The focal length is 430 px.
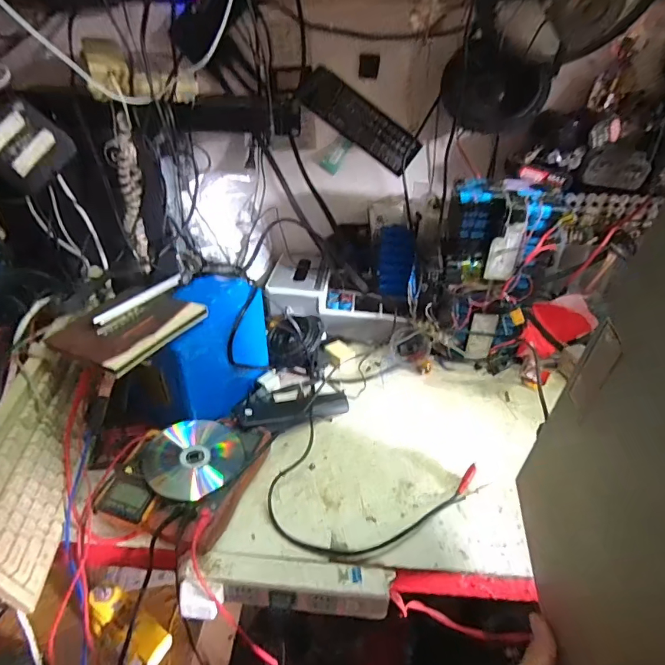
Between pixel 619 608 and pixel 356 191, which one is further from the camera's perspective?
pixel 356 191

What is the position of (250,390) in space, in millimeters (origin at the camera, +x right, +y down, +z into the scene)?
(-127, 90, 671)

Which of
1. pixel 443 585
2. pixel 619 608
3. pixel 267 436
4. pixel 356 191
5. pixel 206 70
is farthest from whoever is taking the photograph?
pixel 356 191

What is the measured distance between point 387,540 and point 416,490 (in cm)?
8.0

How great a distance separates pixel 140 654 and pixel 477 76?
0.985 m

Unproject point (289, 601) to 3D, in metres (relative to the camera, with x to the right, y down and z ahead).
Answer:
(-0.045, 0.279, 0.448)

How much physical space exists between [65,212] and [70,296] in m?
0.201

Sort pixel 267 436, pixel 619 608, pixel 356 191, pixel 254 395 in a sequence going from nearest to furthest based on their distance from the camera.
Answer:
pixel 619 608 → pixel 267 436 → pixel 254 395 → pixel 356 191

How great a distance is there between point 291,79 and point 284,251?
299 millimetres

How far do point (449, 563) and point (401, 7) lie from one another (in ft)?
2.596

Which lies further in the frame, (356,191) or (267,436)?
(356,191)

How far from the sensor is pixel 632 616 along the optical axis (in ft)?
1.102

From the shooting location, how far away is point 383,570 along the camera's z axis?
0.464 meters

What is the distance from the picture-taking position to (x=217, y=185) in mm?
774

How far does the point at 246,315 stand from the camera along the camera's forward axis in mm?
629

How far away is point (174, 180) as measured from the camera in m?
0.732

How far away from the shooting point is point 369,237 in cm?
85.0

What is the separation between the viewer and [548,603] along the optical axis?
386 millimetres

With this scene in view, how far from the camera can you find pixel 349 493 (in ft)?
1.772

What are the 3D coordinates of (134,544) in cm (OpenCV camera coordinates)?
(-22.5, 24.0, 48.9)

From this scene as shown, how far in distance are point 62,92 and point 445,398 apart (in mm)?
735

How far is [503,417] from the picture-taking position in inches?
26.07
